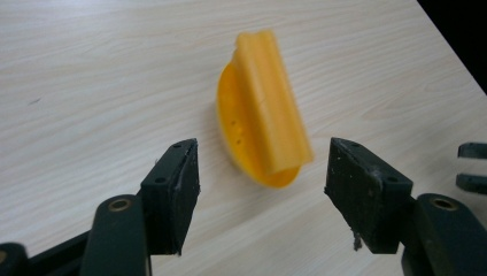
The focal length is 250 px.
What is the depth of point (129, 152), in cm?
23.7
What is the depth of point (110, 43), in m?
0.27
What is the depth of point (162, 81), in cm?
27.1
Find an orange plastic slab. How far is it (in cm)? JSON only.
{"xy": [276, 158], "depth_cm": 18.4}
